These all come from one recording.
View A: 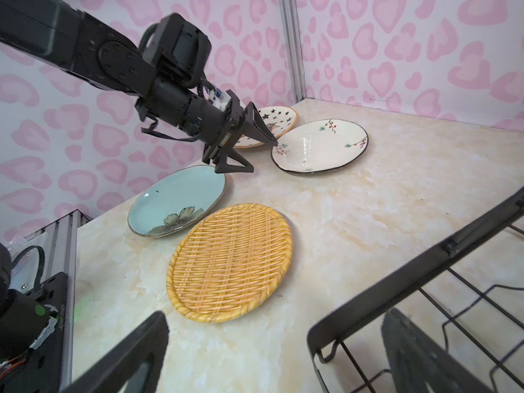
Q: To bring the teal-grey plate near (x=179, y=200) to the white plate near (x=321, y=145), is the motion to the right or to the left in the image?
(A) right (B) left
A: A
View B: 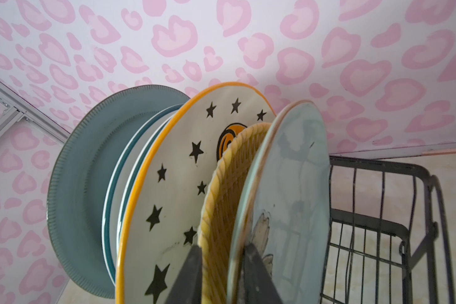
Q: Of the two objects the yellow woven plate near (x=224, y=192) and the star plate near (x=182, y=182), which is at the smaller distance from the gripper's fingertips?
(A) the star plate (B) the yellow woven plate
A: B
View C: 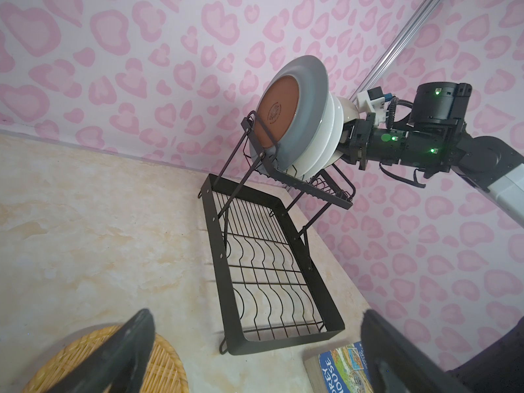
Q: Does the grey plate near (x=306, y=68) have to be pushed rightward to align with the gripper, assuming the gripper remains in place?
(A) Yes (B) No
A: B
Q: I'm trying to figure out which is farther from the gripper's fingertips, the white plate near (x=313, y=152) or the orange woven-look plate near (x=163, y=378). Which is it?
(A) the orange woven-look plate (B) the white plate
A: B
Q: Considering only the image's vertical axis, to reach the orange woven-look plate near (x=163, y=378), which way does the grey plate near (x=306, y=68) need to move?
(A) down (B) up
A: A
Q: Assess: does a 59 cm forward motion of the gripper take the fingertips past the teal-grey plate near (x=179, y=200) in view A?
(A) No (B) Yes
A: B
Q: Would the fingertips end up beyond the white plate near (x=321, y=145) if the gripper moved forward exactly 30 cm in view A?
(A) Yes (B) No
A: B
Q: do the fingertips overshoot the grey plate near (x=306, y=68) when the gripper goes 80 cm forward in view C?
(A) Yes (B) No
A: A
